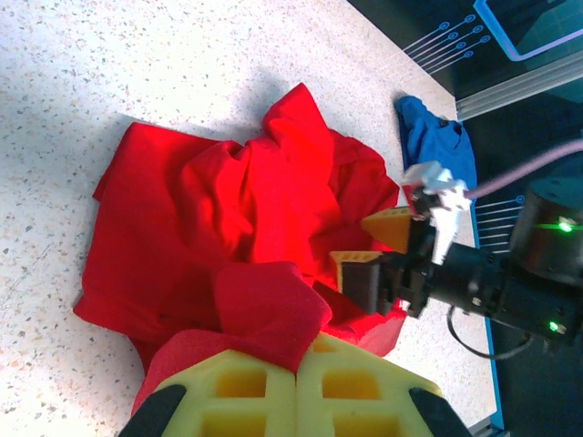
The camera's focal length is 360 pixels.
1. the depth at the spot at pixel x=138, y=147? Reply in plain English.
Around 0.274m.
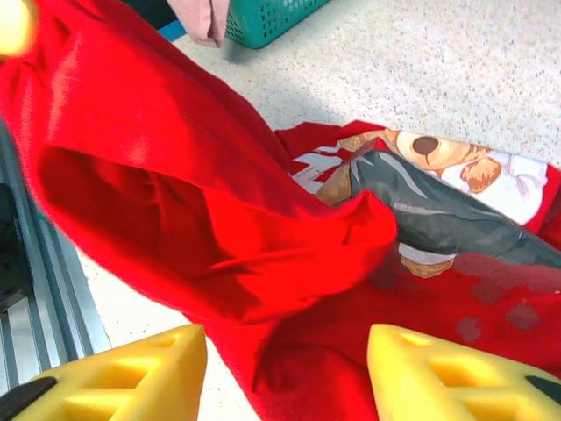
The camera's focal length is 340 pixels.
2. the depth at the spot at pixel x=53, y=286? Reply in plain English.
Around 0.360m.
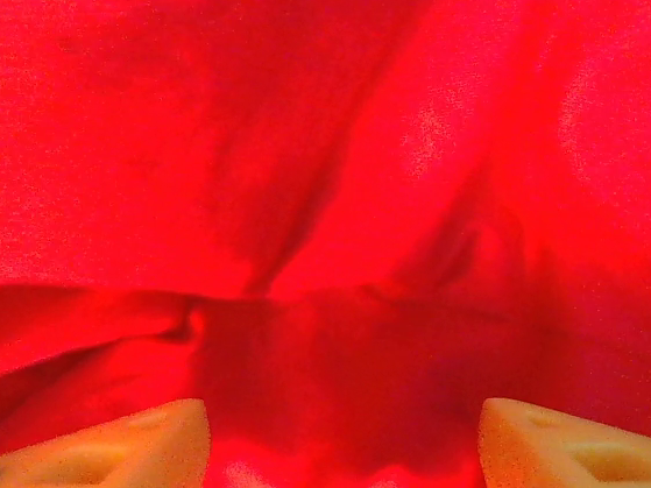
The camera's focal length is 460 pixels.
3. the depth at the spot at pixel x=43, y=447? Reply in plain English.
Around 0.070m.
